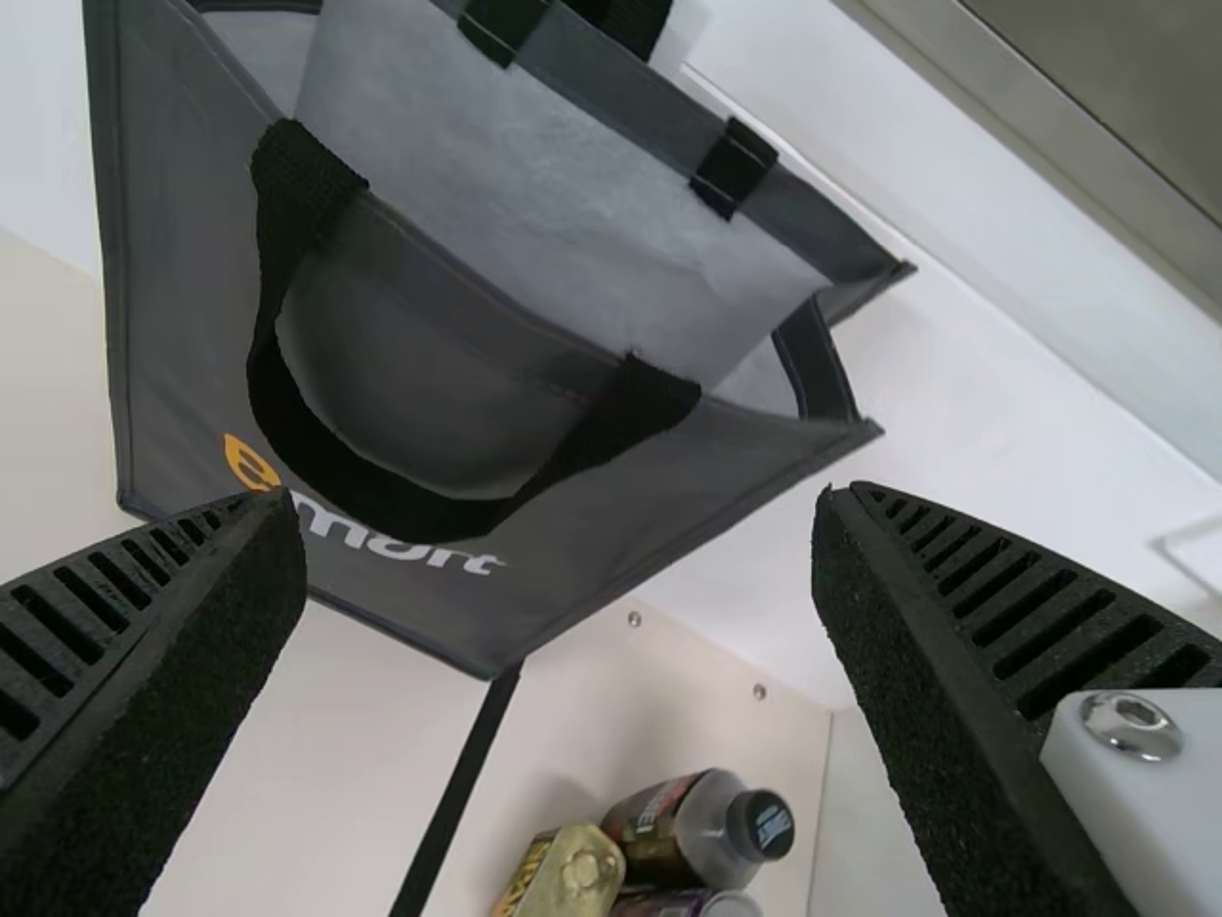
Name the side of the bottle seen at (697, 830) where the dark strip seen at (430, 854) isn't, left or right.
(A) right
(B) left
(A) right
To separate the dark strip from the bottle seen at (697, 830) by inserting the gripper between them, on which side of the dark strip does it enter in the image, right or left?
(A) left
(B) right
(B) right
